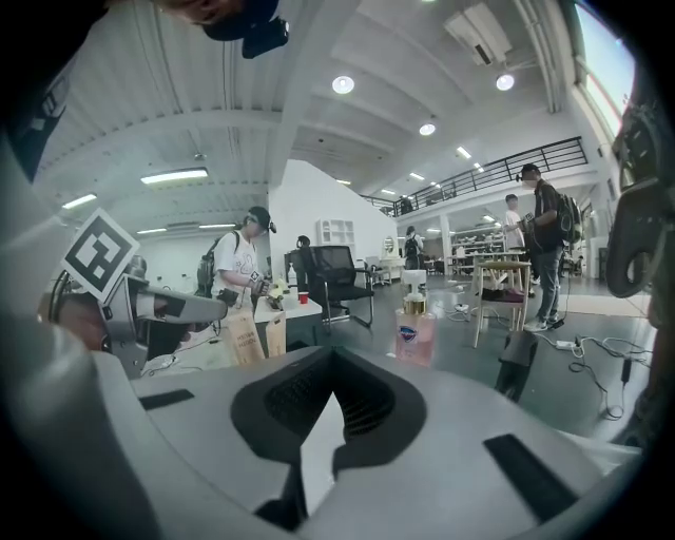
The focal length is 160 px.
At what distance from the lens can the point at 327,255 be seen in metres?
1.95

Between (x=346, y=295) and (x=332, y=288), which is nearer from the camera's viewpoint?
(x=346, y=295)

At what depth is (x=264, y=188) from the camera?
9.950 ft

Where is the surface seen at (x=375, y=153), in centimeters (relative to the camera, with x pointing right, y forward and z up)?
(174.2, 603.4, 499.6)

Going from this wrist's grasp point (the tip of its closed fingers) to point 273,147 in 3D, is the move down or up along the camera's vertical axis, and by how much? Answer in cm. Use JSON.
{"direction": "up", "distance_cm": 171.4}

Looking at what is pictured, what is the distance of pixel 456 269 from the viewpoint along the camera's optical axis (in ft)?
15.68

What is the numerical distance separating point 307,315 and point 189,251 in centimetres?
537.7

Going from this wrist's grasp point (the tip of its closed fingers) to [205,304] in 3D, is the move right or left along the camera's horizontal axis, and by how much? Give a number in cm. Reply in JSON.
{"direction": "left", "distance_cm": 13.9}

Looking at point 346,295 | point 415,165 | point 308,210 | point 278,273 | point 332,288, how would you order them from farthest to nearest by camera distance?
point 415,165
point 308,210
point 278,273
point 332,288
point 346,295

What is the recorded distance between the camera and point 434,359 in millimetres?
999

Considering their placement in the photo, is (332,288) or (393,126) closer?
(332,288)

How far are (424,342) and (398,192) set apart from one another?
31.034ft

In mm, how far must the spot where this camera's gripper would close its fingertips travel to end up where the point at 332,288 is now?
1678

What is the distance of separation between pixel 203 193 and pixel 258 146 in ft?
6.49

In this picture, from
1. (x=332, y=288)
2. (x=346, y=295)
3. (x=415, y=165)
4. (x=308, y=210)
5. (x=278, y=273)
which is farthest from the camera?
(x=415, y=165)

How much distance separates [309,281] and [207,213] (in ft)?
14.13

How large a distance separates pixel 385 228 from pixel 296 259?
10.838 feet

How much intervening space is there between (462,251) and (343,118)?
18.877 ft

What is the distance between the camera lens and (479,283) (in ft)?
3.13

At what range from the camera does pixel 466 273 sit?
4.58 metres

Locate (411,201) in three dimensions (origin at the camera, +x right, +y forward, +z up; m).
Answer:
(3.262, 6.241, 2.822)

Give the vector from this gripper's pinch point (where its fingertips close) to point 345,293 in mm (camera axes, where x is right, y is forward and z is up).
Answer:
(98, 1463, -211)

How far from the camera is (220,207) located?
3742 mm

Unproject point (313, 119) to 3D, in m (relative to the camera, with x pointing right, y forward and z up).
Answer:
(-0.732, 4.075, 4.809)

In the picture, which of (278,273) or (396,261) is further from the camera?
(396,261)

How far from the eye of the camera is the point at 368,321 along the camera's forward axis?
6.382ft

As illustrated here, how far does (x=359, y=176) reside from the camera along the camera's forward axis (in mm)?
7667
